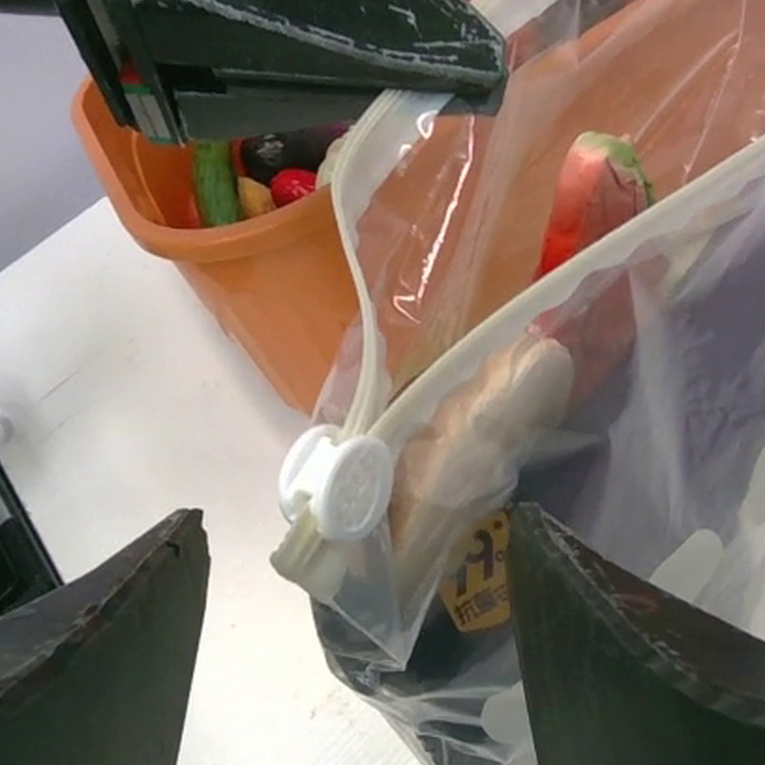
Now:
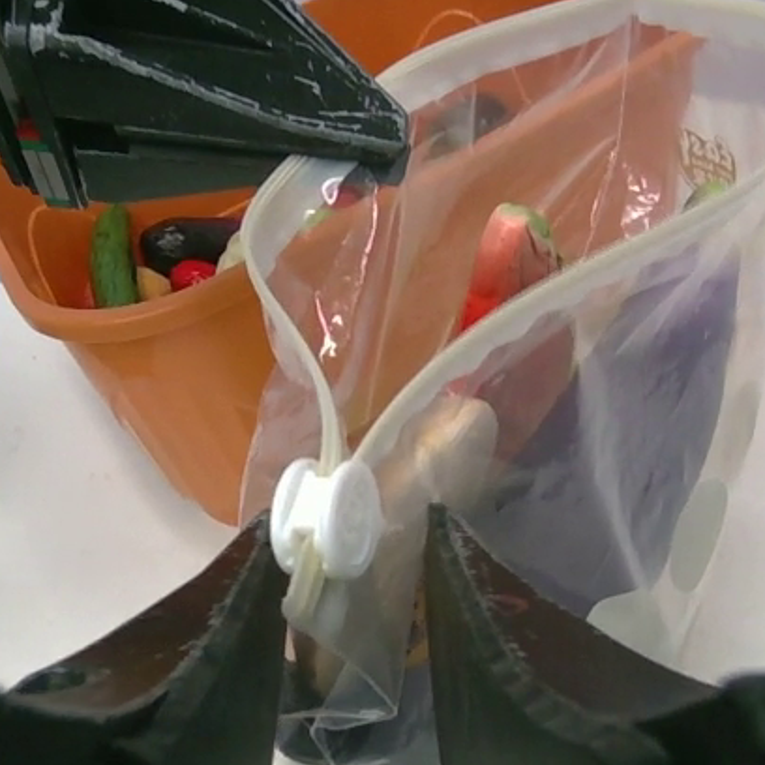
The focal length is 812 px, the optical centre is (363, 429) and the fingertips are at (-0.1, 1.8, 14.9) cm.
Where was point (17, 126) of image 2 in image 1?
[120, 71]
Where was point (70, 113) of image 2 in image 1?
[169, 59]
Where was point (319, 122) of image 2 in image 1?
[414, 55]
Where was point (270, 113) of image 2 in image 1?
[365, 49]
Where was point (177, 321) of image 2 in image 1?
[276, 240]
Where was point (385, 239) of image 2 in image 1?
[481, 168]
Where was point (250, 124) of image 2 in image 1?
[345, 62]
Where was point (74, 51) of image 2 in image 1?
[171, 0]
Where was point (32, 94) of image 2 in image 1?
[134, 42]
